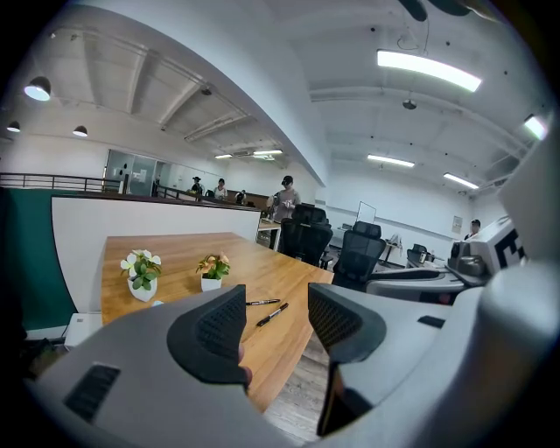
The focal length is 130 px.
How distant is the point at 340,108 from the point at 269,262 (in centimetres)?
332.7

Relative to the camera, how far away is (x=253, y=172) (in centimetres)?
544.7

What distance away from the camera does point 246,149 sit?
4813 mm

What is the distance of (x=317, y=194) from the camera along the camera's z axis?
4462mm

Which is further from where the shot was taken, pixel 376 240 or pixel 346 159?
pixel 346 159

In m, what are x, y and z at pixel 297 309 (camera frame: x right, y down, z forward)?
(0.067, 0.317, 0.421)

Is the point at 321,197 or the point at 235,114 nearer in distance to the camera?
the point at 235,114

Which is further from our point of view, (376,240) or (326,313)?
(376,240)

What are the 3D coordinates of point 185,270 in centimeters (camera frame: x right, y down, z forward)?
(-39.0, 21.0, 47.2)

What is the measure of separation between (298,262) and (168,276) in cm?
74.1

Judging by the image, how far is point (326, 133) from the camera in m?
3.152

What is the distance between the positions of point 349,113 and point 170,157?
6172 mm

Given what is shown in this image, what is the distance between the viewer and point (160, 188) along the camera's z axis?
394.4 centimetres

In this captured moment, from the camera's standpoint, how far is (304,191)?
4695 mm

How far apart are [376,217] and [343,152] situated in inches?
93.38

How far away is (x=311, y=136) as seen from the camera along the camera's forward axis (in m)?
2.442

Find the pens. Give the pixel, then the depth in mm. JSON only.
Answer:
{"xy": [272, 315], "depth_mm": 363}

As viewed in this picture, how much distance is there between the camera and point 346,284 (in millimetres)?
1269
